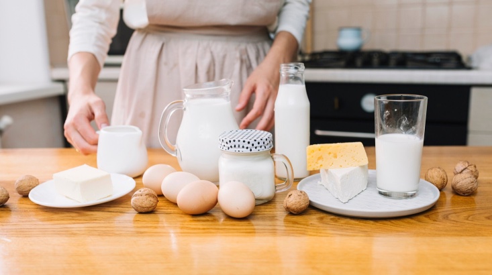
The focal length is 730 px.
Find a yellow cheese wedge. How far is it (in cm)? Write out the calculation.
Pixel: (335, 155)
Opposite edges: (307, 157), (366, 154)
Size in pixels = √((366 − 307)² + (157 − 154)²) = 59 px
Physical size ≈ 8.6 cm
Distance from the camera = focal length × physical size ÷ size in pixels = 730 × 8.6 ÷ 59 = 106.4 cm
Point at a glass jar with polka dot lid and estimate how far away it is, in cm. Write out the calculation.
Pixel: (252, 163)
Opposite edges: (220, 134), (284, 190)
Size in pixels = √((284 − 220)² + (190 − 134)²) = 85 px
Physical size ≈ 12.3 cm
Distance from the camera = focal length × physical size ÷ size in pixels = 730 × 12.3 ÷ 85 = 105.6 cm
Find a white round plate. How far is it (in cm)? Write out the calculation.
Pixel: (368, 199)
Opposite edges: (297, 188), (434, 203)
Size in pixels = √((434 − 297)² + (203 − 188)²) = 138 px
Physical size ≈ 19.5 cm
Distance from the camera = focal length × physical size ÷ size in pixels = 730 × 19.5 ÷ 138 = 103.2 cm
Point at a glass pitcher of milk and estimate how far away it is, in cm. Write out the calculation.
Pixel: (200, 127)
Opposite edges: (189, 172), (211, 82)
Size in pixels = √((211 − 189)² + (172 − 82)²) = 93 px
Physical size ≈ 14.7 cm
Distance from the camera = focal length × physical size ÷ size in pixels = 730 × 14.7 ÷ 93 = 115.4 cm
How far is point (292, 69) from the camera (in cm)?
116.0
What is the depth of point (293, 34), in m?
1.547
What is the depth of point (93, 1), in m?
1.514
